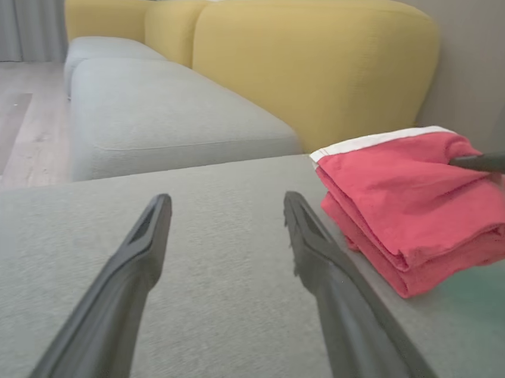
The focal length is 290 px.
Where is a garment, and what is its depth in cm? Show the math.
Location: (415, 211)
Opposite edges: (400, 131), (459, 270)
Size in pixels = √((459 - 400)² + (270 - 131)²) = 151 px
Real size ≈ 14.5 cm
Depth = focal length × real size / size in pixels = 290 × 14.5 / 151 = 27.8 cm
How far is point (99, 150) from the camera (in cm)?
59.4
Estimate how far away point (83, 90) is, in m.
0.928
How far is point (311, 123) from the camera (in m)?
0.815
